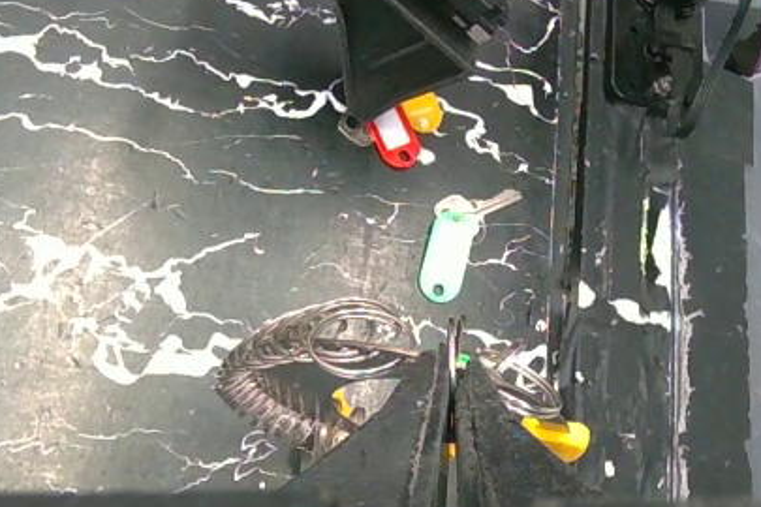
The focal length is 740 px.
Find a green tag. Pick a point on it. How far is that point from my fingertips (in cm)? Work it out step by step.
Where the fingertips would meet: at (447, 371), depth ≈ 14.9 cm
Green tag: at (451, 239), depth ≈ 37.9 cm
Ahead = object depth − fingertip depth = 37.9 − 14.9 = 23.0 cm
Right of the fingertips ≈ 0.0 cm
Down from the fingertips ≈ -3.8 cm
Straight-line distance = √(ahead² + right² + down²) = √(23.0² + 0.0² + (-3.8)²) = 23.3 cm
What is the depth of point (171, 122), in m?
0.344
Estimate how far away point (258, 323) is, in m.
0.337
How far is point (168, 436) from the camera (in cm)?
31.1
